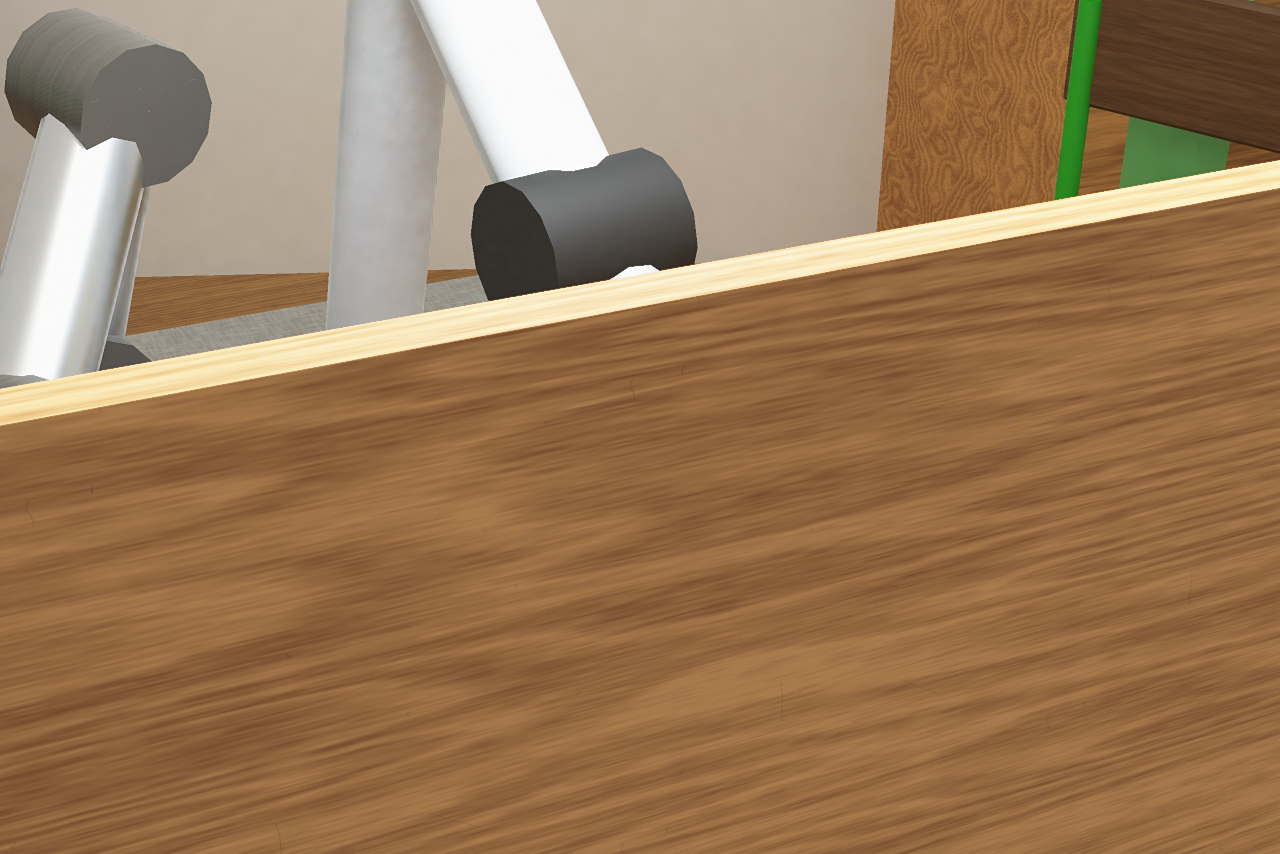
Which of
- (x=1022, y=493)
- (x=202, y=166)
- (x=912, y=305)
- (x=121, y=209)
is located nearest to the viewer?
(x=912, y=305)

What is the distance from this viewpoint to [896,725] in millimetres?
685

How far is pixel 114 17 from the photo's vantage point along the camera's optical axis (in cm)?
333.3

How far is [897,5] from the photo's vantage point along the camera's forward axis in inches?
130.02

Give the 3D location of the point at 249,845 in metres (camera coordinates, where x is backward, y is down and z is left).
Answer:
(-0.584, 0.122, 0.114)

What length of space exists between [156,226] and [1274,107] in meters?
2.03

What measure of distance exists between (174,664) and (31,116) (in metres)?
0.77

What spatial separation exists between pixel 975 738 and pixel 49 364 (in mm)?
647

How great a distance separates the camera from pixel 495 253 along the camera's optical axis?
40.60 inches

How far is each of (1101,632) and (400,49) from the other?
1.995 ft

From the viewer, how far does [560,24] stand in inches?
134.62

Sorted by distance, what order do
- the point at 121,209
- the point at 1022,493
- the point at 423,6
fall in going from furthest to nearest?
the point at 121,209 → the point at 423,6 → the point at 1022,493

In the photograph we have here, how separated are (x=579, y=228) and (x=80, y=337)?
34.0 cm

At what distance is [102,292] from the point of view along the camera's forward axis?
1.18 m

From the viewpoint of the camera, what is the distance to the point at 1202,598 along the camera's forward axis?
2.387ft

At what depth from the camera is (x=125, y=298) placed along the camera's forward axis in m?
1.26

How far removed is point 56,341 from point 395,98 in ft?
0.79

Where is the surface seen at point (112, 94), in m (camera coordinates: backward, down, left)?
(-1.184, -0.197, 0.313)

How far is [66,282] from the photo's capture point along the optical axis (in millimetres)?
1158

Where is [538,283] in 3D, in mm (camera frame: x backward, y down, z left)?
(-1005, -72, 51)

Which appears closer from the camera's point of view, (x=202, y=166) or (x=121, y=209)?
(x=121, y=209)

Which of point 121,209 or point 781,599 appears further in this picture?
point 121,209

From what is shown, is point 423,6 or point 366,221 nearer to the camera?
point 423,6
